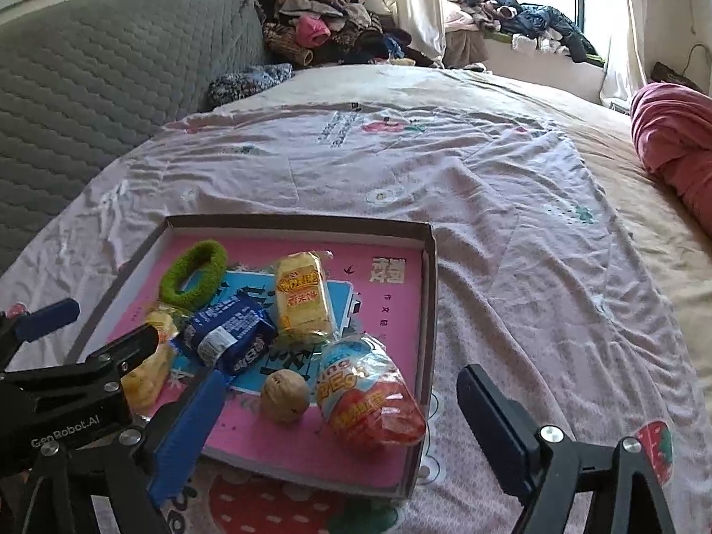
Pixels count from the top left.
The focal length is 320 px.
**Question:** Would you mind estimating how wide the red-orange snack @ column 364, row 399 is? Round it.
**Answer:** The red-orange snack @ column 364, row 399: about 5 centimeters.

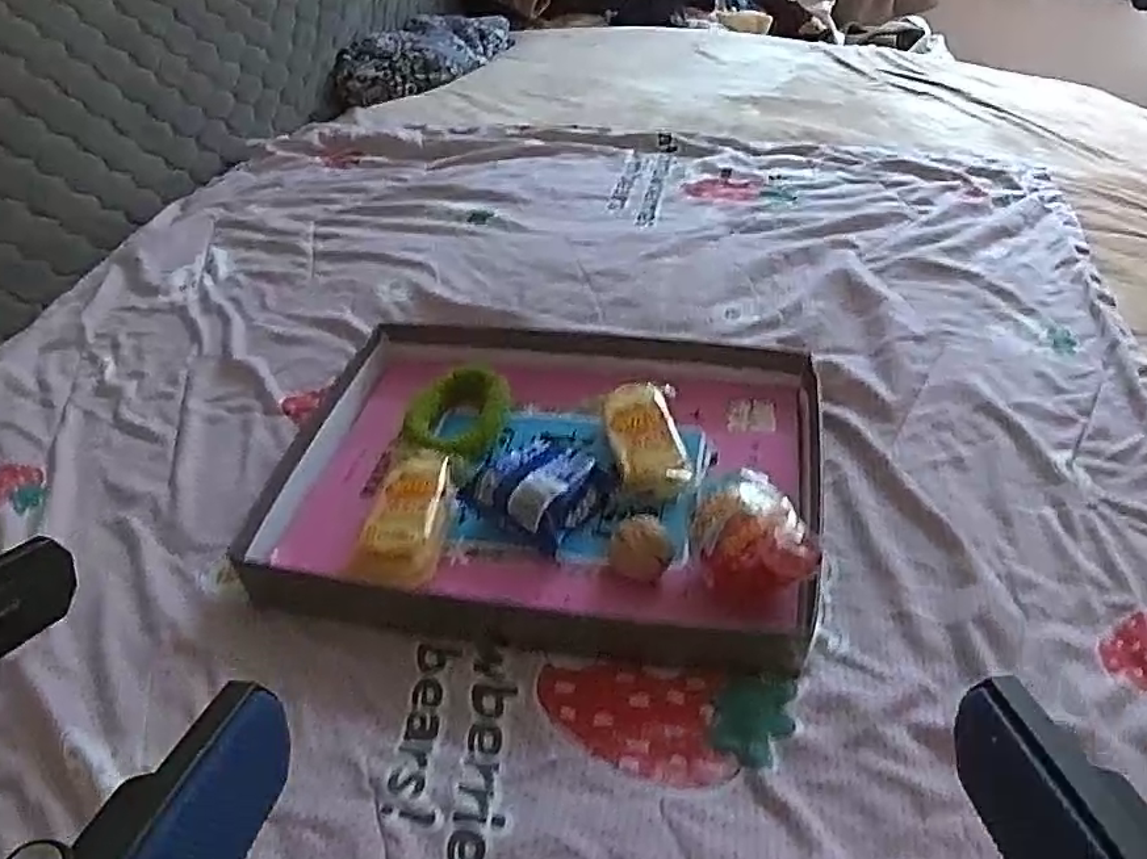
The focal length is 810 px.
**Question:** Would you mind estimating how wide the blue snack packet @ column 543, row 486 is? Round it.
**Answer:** The blue snack packet @ column 543, row 486: about 6 centimeters.

